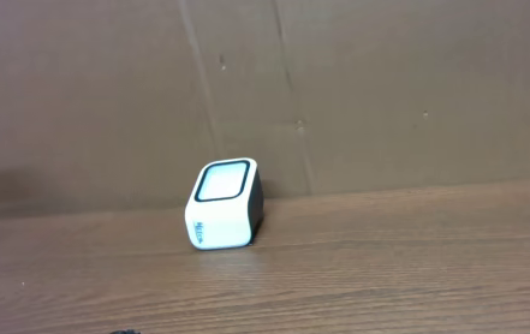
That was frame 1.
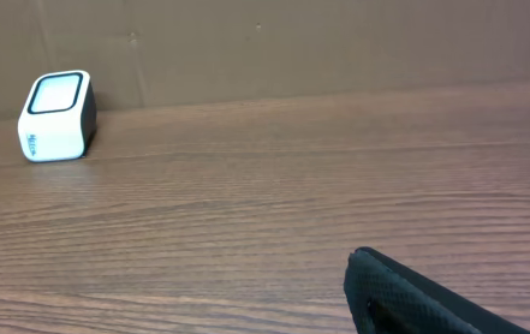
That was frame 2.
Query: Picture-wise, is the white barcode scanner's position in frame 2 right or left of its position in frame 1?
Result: left
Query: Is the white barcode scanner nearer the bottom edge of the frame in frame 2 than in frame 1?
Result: no
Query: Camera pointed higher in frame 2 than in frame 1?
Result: no
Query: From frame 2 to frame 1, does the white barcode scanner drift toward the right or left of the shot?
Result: right
